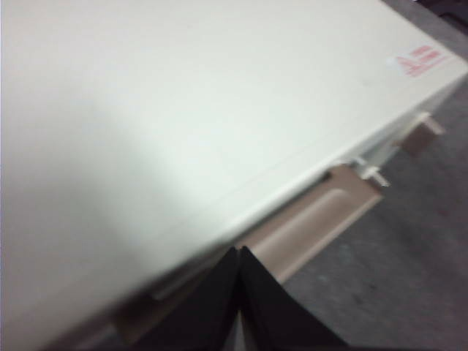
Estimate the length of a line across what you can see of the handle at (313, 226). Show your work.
Physical span: about 2.4 cm
Edge pixels: (293, 203), (328, 243)
Span in pixels = sqrt((328 - 293)^2 + (243 - 203)^2) = 53 px
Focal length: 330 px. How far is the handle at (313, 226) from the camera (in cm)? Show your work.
Depth = focal length * physical span / span in pixels = 330 * 2.4 / 53 = 14.9 cm
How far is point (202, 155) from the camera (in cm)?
15.0
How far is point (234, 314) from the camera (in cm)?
10.2
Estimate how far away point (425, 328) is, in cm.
34.0
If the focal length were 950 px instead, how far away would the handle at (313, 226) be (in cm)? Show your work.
Depth = focal length * physical span / span in pixels = 950 * 2.4 / 53 = 43.0 cm
